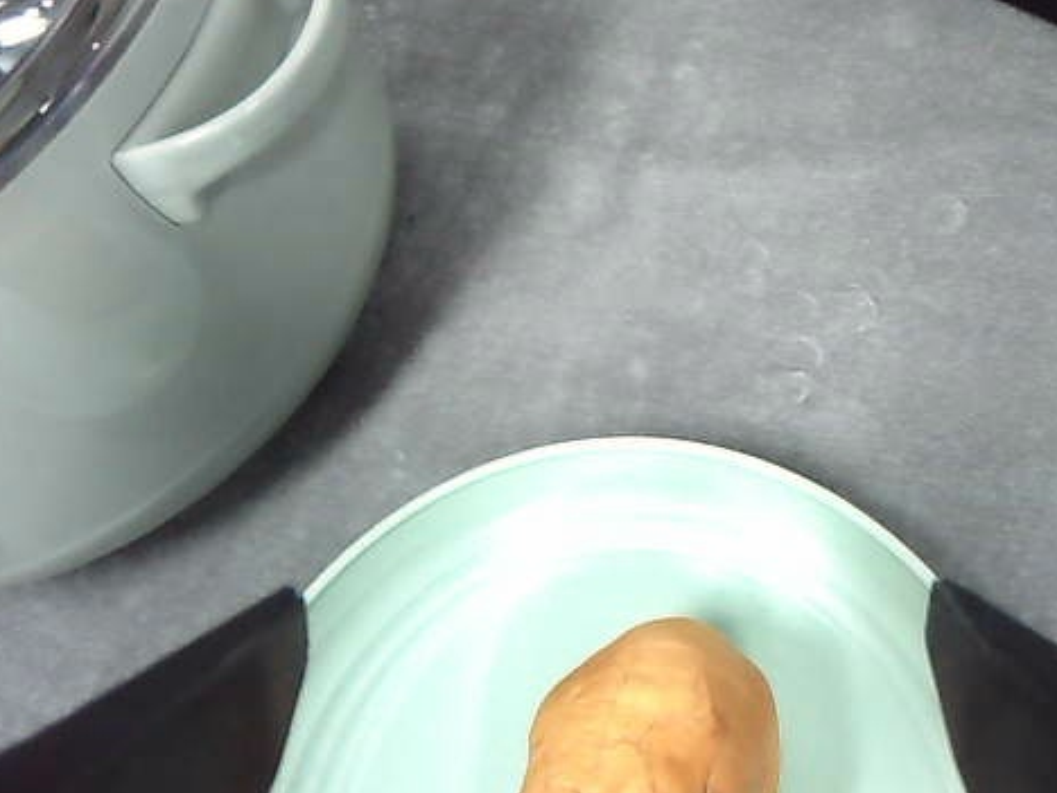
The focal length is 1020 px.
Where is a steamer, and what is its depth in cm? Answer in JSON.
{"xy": [82, 335], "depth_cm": 23.5}
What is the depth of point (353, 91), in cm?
29.6
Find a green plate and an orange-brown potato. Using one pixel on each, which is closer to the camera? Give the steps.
Green plate: at (443, 626), depth ≈ 27.6 cm
Orange-brown potato: at (649, 771), depth ≈ 19.9 cm
Compare the depths: 19.9 < 27.6
Closer to the camera: orange-brown potato
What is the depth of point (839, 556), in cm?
25.2
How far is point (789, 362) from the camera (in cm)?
30.0
